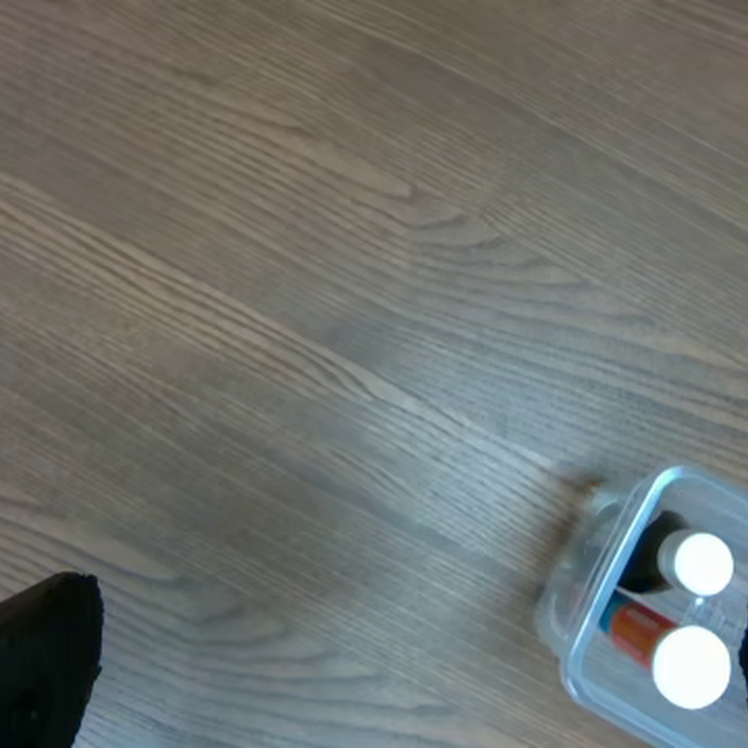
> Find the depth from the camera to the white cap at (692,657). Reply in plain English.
Estimated at 29.3 centimetres.
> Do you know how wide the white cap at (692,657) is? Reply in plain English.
Close to 3.5 centimetres.
